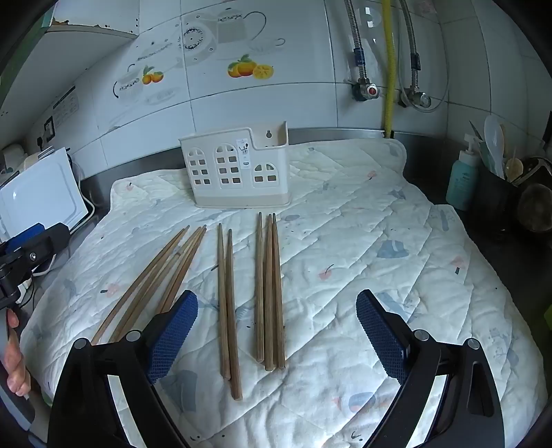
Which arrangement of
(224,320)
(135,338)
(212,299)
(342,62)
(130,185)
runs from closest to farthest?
(135,338)
(224,320)
(212,299)
(342,62)
(130,185)

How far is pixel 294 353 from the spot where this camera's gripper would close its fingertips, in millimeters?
70

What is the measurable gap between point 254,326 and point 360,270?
130mm

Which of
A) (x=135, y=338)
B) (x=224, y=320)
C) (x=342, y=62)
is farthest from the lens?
(x=342, y=62)

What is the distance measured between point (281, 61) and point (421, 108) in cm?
32.7

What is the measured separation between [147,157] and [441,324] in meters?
0.646

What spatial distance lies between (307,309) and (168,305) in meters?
0.149

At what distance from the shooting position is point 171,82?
361 millimetres

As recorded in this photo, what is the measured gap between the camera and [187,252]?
279 mm

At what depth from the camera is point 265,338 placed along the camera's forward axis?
16.9 cm

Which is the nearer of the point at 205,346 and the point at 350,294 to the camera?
the point at 205,346

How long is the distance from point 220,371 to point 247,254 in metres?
0.151

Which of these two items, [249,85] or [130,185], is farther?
[130,185]

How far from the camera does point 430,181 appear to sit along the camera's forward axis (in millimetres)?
427

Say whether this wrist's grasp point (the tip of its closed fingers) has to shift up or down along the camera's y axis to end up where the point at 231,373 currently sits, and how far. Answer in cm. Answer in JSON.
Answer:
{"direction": "down", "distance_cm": 7.5}

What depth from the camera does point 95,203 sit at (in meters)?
0.528

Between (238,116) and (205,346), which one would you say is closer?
(205,346)

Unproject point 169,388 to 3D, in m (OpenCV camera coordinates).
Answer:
(-0.090, 0.132, 0.129)

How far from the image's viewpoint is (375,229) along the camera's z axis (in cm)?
28.2

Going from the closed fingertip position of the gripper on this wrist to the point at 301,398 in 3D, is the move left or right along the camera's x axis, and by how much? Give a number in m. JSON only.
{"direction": "right", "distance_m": 0.019}

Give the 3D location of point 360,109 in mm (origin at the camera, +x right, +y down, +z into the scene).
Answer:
(193, -285, 394)

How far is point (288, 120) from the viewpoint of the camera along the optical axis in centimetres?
42.2

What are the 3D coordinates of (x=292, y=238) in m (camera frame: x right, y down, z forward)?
(0.023, 0.006, 0.286)

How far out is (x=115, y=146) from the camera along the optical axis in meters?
0.445

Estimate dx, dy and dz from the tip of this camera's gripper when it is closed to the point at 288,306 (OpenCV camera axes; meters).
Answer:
(0.012, 0.033, 0.069)

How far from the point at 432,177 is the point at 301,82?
1.337 ft

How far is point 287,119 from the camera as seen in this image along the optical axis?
1.383 ft
